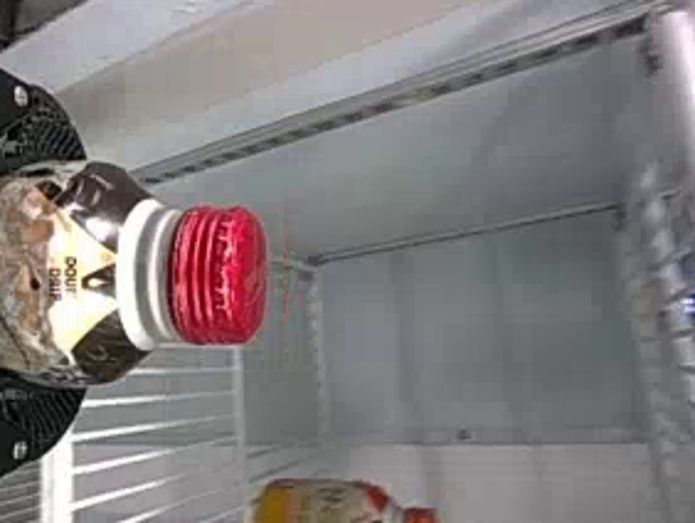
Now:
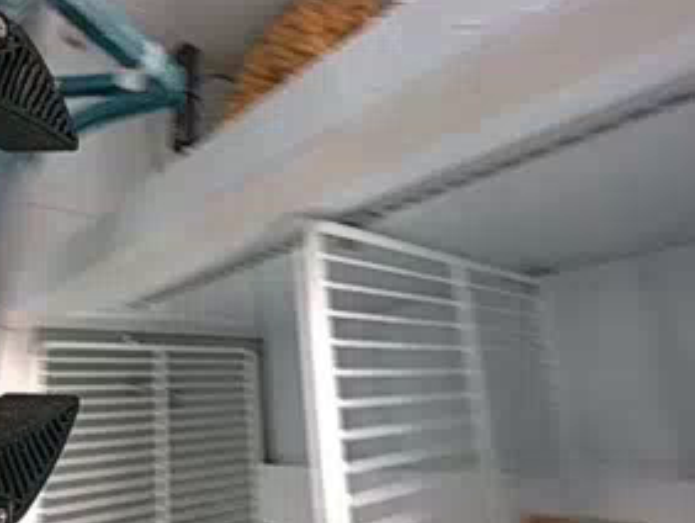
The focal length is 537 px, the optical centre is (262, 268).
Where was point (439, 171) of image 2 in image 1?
[189, 148]
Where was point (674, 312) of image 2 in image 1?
[415, 302]
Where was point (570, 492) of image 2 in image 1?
[323, 459]
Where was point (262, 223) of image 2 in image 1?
hidden
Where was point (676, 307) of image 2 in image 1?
[417, 298]
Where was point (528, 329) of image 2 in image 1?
[302, 312]
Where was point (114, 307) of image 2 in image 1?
out of view
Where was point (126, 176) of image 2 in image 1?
out of view
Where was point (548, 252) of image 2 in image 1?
[317, 242]
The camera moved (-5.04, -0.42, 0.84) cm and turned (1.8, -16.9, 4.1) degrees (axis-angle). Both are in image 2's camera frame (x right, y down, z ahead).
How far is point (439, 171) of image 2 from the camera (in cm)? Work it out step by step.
In image 1: (189, 148)
Lens distortion: small
Corrected for the turn = (189, 148) rotated by (-1.8, 16.9, -4.1) degrees = (341, 165)
Shift in x = 341 - 439 = -98 px
Pixels from centre = 341 - 262 = 79 px
Depth = (focal length * move right - pixels from centre * move ahead) / shift = (537 * (-5.04) - 79 * 0.84) / (-98) = (-2706.48 - 66.36) / (-98) = -2772.84 / (-98) = 28.3 cm
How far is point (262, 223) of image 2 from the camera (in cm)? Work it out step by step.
In image 1: hidden, so can't triangulate
Depth ≈ 34.1 cm
